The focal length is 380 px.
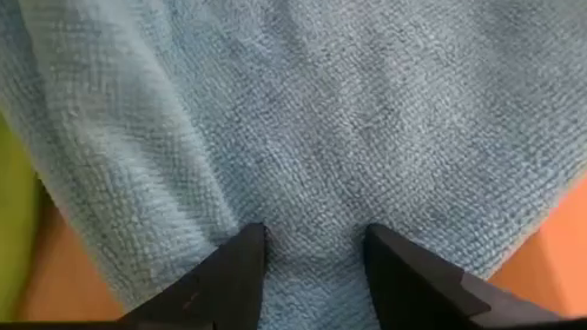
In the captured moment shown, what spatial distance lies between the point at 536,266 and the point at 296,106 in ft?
0.270

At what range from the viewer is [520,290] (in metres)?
0.106

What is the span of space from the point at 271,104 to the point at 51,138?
0.061 metres

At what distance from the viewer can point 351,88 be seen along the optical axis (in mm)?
117

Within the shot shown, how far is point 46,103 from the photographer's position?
0.099 m

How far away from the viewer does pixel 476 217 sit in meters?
0.105

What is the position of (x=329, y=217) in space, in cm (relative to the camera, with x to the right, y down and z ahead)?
(1.0, 1.4, 10.5)

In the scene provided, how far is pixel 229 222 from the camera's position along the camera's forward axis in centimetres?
10.3

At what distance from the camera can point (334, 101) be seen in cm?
11.6

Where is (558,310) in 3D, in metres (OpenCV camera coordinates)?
(0.073, 0.040, 0.105)

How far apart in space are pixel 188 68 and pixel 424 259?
0.284 ft

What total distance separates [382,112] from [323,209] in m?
0.034

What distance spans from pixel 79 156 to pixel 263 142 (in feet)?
0.160

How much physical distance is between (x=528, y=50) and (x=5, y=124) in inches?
6.44

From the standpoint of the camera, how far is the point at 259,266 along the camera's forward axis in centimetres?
9.0

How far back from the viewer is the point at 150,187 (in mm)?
99

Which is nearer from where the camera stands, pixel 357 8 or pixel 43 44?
pixel 43 44

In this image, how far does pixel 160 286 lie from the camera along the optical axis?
93 millimetres

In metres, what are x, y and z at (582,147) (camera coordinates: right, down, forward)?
(0.082, -0.005, 0.110)

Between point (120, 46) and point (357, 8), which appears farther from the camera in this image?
point (357, 8)

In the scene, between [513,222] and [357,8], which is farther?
[357,8]
